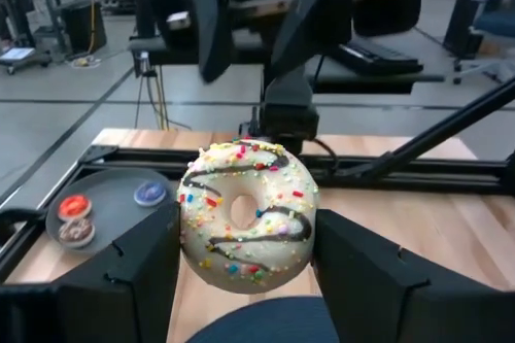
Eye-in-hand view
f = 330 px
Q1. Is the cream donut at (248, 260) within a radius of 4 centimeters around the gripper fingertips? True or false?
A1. True.

